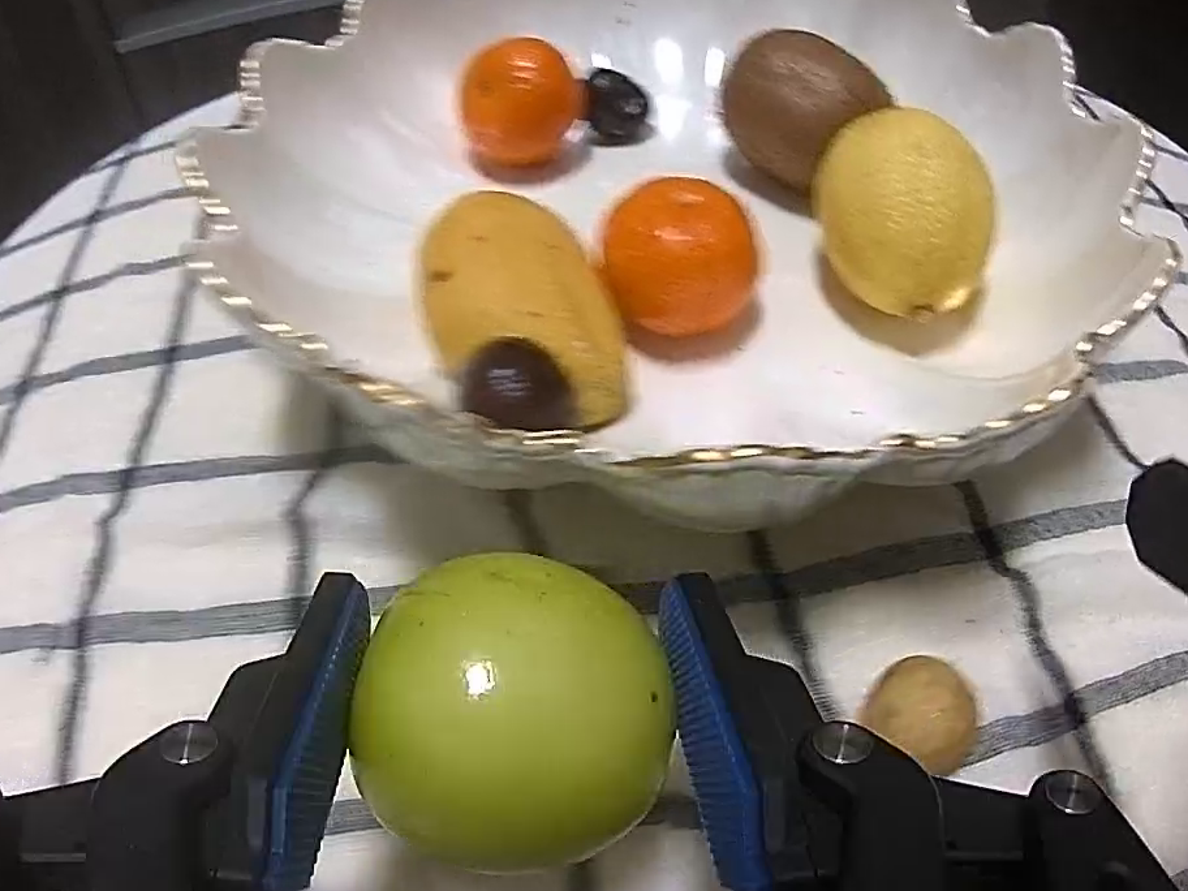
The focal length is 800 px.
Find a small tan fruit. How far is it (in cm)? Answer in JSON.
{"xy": [921, 713], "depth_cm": 13.1}
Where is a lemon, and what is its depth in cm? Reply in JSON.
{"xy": [908, 211], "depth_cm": 18.7}
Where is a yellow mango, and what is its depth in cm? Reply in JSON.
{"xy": [517, 300], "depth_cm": 19.1}
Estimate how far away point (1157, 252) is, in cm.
14.4
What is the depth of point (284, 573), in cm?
19.1
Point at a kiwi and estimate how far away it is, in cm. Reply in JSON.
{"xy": [797, 104], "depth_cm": 23.2}
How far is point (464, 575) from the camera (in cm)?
10.8
